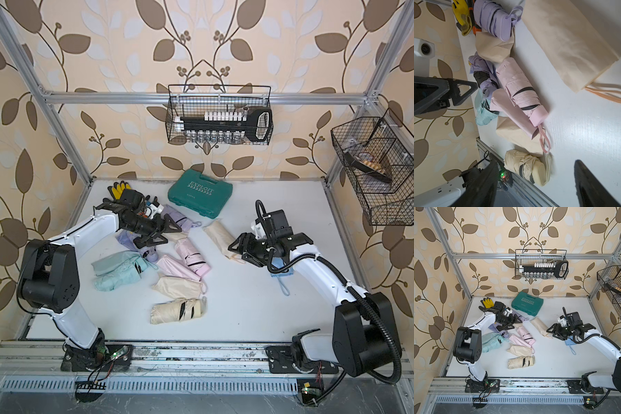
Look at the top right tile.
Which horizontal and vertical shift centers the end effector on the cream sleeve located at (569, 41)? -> right 1.8in, then up 3.4in
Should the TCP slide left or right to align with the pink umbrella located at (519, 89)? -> left
